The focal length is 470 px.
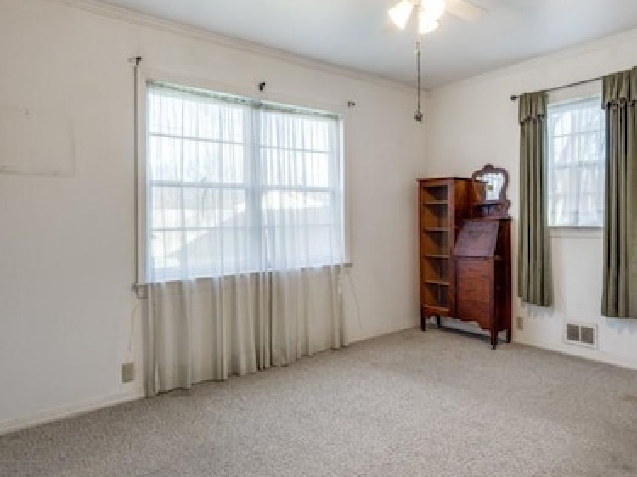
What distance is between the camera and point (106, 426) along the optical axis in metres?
3.01

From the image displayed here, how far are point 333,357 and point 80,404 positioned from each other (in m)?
1.92

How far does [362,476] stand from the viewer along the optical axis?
2.32 m

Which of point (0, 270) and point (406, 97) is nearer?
point (0, 270)

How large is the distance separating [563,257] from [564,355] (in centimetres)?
85

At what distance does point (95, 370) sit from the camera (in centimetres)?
330

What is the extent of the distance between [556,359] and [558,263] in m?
0.82

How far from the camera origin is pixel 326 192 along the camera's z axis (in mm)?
4391

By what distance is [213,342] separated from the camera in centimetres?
377

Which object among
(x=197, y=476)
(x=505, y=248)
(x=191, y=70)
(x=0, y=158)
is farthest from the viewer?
(x=505, y=248)

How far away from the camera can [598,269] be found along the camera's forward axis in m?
3.77

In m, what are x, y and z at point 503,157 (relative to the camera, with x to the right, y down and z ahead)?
(1.82, -0.80, 4.42)

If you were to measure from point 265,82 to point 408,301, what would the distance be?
8.82 ft

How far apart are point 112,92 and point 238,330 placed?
1946 mm

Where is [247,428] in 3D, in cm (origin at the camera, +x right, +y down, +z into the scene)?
(-40, 111, 290)

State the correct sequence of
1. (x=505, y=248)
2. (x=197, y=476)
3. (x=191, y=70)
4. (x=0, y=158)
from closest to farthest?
(x=197, y=476) < (x=0, y=158) < (x=191, y=70) < (x=505, y=248)

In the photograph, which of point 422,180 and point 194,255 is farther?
point 422,180

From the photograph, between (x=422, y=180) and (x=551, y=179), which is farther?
(x=422, y=180)

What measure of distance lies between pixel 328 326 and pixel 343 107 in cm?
207

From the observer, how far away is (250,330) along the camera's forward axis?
3893mm

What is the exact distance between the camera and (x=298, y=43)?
382 cm

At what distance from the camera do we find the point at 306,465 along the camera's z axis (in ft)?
8.03

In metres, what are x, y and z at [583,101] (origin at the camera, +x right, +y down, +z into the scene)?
(2.26, -1.17, 3.76)
